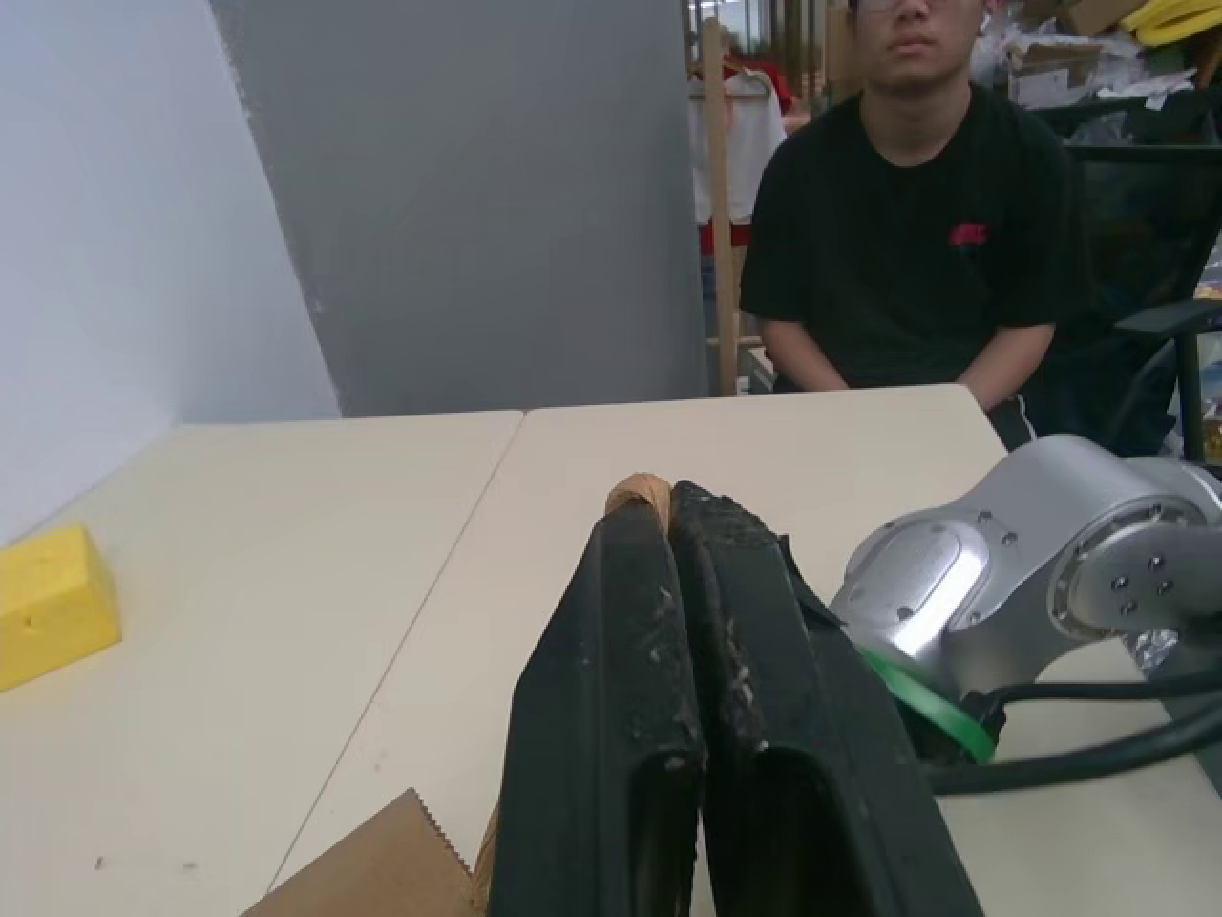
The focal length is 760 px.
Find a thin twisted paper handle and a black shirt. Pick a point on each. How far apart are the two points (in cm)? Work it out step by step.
Thin twisted paper handle: pixel (646, 486), depth ≈ 9.7 cm
Black shirt: pixel (917, 239), depth ≈ 92.6 cm
Gap in the image plane ≈ 46.9 cm
Depth gap = 92.6 - 9.7 = 82.9 cm
Straight-line distance = sqrt(gap in the image plane^2 + depth gap^2) = sqrt(46.9^2 + 82.9^2) = 95.2 cm
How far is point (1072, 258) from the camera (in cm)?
91.4
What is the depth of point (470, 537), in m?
0.542
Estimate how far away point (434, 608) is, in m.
0.475
